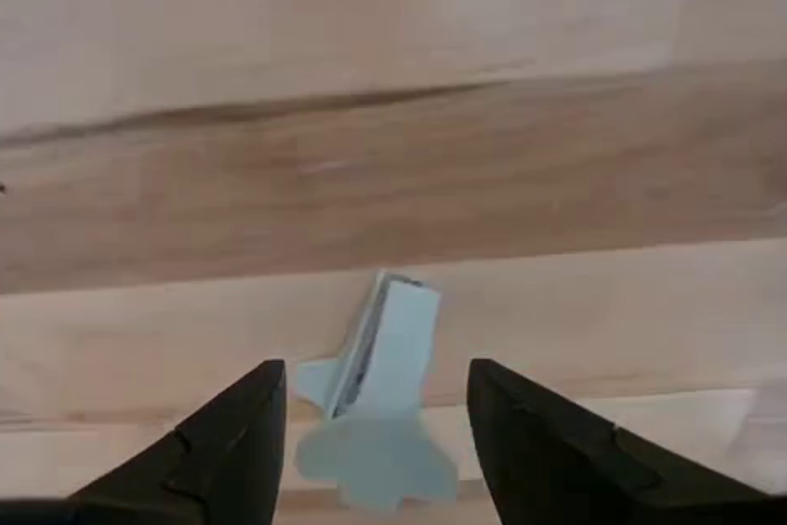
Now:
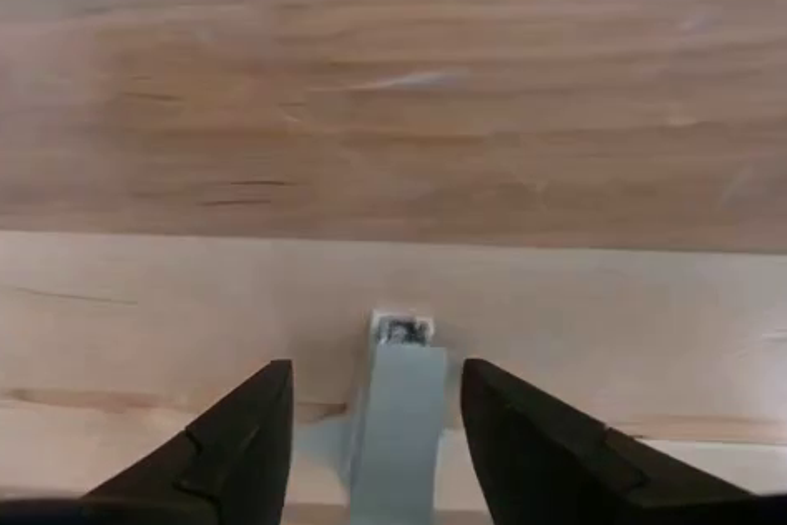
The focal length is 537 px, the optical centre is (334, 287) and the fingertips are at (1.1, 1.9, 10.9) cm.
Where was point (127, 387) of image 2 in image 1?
[163, 404]
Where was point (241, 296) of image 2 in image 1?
[255, 319]
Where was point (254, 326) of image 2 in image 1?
[265, 342]
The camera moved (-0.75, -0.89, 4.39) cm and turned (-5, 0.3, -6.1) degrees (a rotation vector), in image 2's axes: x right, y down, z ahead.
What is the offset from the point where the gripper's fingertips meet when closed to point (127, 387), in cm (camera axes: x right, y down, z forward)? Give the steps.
Same point in image 1: (163, 404)
Lens distortion: small
Without the rotation = (163, 404) rotated by (5, -0.3, 6.1) degrees = (153, 337)
Shift in y = 337 - 387 = -50 px
Pixels from centre = 337 - 287 = 50 px
Depth = (focal length * move down - pixels from centre * move ahead) / shift = (537 * (-0.89) - 50 * 4.39) / (-50) = (-477.93 - 219.5) / (-50) = -697.43 / (-50) = 13.9 cm
Right of the camera = (x - centre x) * depth / focal length = (127 - 334) * 13.9 / 537 = -5.4 cm
Down from the camera = (y - centre y) * depth / focal length = (387 - 287) * 13.9 / 537 = 2.6 cm
From the fingertips = (right, down, depth) - fingertips = (-5.4, 2.6, 13.9) - (1.1, 1.9, 10.9) = (-6.5, 0.7, 3.0) cm
Is that point where the fingertips would close? no
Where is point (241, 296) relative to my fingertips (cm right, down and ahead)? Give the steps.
Same point in image 1: (255, 319)
Lens distortion: small
Without the rotation = (255, 319) rotated by (5, -0.3, 6.1) degrees = (252, 263)
Shift in y = 263 - 296 = -33 px
Pixels from centre = 263 - 287 = -24 px
Depth = (focal length * move down - pixels from centre * move ahead) / shift = (537 * (-0.89) - (-24) * 4.39) / (-33) = (-477.93 - (-105.36)) / (-33) = -372.57 / (-33) = 11.3 cm
Right of the camera = (x - centre x) * depth / focal length = (241 - 334) * 11.3 / 537 = -2.0 cm
Down from the camera = (y - centre y) * depth / focal length = (296 - 287) * 11.3 / 537 = 0.2 cm
From the fingertips = (right, down, depth) - fingertips = (-2.0, 0.2, 11.3) - (1.1, 1.9, 10.9) = (-3.1, -1.7, 0.4) cm
Is that point where the fingertips would close? maybe
